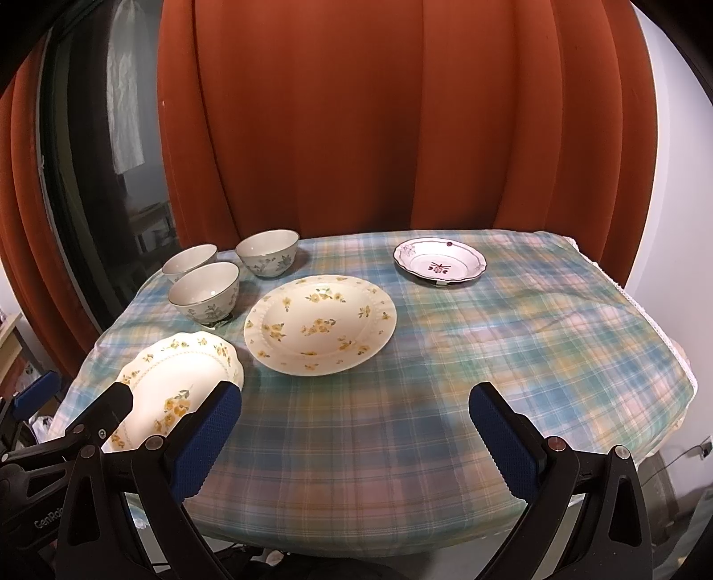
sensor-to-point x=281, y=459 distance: 235mm
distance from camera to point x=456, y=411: 268mm
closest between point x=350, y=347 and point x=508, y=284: point x=350, y=347
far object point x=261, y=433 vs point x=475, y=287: point x=475, y=287
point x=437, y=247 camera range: 548mm
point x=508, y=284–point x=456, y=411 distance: 306mm
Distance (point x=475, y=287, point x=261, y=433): 407mm
